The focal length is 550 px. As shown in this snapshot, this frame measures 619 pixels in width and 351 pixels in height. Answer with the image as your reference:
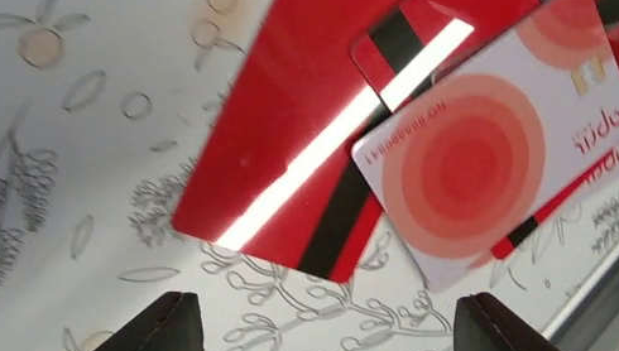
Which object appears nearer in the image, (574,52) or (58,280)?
(58,280)

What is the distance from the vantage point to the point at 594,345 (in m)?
0.204

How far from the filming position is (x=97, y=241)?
0.131 m

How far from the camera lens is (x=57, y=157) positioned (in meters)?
0.122

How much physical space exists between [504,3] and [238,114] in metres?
0.080

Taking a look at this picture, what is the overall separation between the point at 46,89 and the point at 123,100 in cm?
1.6

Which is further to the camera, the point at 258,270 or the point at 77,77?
the point at 258,270

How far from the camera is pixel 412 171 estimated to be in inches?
5.97

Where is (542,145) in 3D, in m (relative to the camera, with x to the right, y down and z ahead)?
(0.071, -0.009, 0.164)

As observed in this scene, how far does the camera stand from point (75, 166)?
12.4 cm

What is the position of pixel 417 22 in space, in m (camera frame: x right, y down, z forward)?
(0.028, -0.040, 0.140)

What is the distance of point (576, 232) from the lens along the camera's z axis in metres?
0.184

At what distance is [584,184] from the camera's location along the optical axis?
0.581ft

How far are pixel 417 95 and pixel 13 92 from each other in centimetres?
9.7

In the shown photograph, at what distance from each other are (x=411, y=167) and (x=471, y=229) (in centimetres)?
3.0

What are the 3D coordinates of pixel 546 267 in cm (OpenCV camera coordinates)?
(7.9, 3.0, 18.4)

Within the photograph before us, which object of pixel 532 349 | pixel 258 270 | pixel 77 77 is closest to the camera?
pixel 532 349

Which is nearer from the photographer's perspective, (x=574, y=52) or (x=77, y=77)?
(x=77, y=77)

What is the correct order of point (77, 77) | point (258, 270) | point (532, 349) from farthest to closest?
point (258, 270) → point (77, 77) → point (532, 349)

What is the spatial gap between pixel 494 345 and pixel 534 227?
10.4cm

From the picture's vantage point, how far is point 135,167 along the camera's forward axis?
12.9 centimetres

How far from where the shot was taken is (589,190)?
17.9 cm
